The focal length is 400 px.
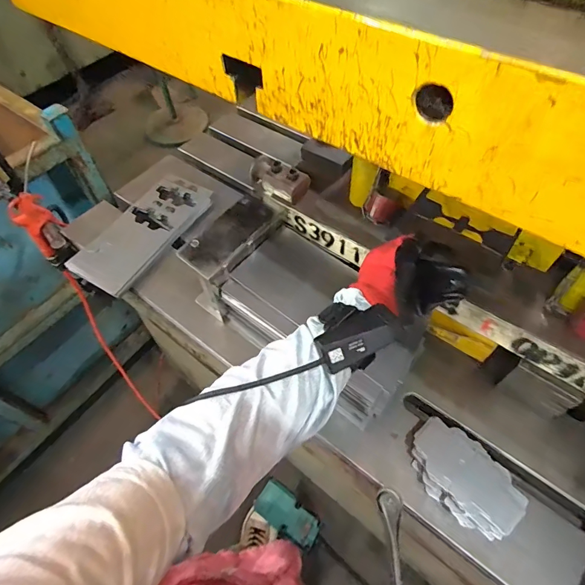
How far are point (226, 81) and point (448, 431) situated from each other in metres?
0.467

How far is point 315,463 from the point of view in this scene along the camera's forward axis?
1039mm

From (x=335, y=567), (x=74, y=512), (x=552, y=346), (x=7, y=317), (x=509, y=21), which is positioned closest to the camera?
(x=509, y=21)

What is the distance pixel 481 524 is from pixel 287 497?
86.0 cm

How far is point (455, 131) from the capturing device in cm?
22.1

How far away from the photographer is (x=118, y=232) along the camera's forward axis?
2.418 feet

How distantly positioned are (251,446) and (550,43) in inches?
12.81

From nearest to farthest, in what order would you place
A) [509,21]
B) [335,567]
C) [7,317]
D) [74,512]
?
[509,21], [74,512], [7,317], [335,567]

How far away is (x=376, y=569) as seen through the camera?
1188 mm

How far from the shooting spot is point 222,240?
22.14 inches

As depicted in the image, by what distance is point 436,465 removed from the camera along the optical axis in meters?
0.487

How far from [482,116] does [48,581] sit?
32.8cm

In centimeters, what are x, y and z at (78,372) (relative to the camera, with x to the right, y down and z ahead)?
(-77.9, 28.8, 145.6)

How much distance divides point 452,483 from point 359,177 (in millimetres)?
400

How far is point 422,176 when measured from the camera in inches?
10.15

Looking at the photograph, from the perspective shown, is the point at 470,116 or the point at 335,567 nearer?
the point at 470,116

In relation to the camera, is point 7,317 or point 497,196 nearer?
point 497,196

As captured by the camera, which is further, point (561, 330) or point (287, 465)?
point (287, 465)

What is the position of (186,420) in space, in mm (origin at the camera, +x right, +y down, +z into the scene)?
(-85, 102, 324)

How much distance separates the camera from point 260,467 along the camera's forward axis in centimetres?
34.1

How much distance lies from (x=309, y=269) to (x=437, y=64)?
41.0cm

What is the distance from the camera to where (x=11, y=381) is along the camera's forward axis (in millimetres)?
1201

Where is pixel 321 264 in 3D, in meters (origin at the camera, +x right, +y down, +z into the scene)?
(0.044, -0.043, 0.600)
